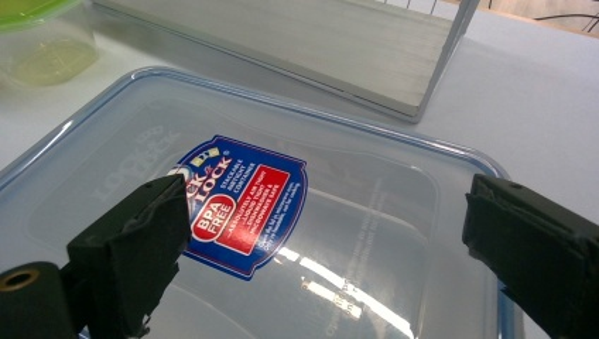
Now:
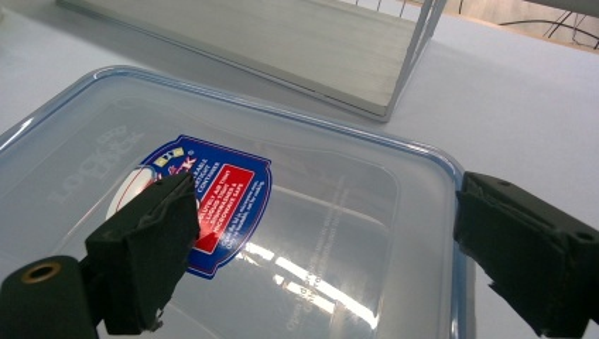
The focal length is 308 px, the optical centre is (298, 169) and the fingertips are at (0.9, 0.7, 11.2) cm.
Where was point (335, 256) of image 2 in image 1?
[373, 262]
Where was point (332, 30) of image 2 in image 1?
[361, 29]
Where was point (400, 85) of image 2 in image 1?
[432, 84]
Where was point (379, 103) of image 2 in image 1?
[410, 103]
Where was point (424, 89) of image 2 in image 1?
[457, 88]
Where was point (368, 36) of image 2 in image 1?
[398, 34]
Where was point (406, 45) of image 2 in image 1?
[439, 44]
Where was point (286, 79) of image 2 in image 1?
[314, 79]
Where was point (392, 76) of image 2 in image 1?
[424, 76]
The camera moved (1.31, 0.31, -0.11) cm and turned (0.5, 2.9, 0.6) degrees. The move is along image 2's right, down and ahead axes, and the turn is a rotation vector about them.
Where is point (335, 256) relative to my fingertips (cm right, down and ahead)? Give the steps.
Match in image 1: (373, 262)
Lens distortion: small
Without the rotation = (373, 262) rotated by (-0.5, -2.9, -0.6) degrees = (358, 263)
Shift in x = 358 - 335 = 23 px
Pixels from centre = 358 - 298 = 60 px
Depth = (focal length * move right - pixels from centre * move ahead) / shift = (308 * 1.31 - 60 * (-0.11)) / 23 = (403.48 - (-6.6)) / 23 = 410.08 / 23 = 17.8 cm
Right of the camera = (x - centre x) * depth / focal length = (335 - 298) * 17.8 / 308 = 2.1 cm
Down from the camera = (y - centre y) * depth / focal length = (256 - 169) * 17.8 / 308 = 5.0 cm
Offset = (right, down, depth) - fingertips = (2.1, 5.0, 17.8) - (0.9, 0.7, 11.2) = (1.2, 4.3, 6.6) cm
Between the fingers? no
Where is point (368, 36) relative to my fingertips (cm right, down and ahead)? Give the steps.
Match in image 1: (398, 34)
Lens distortion: small, but the shift is too small to rely on once the turn is undone
Depth ~ 30.6 cm
Right of the camera = (x - centre x) * depth / focal length = (368 - 298) * 30.6 / 308 = 7.0 cm
Down from the camera = (y - centre y) * depth / focal length = (36 - 169) * 30.6 / 308 = -13.2 cm
Offset = (right, down, depth) - fingertips = (7.0, -13.2, 30.6) - (0.9, 0.7, 11.2) = (6.1, -13.9, 19.4) cm
Between the fingers? no
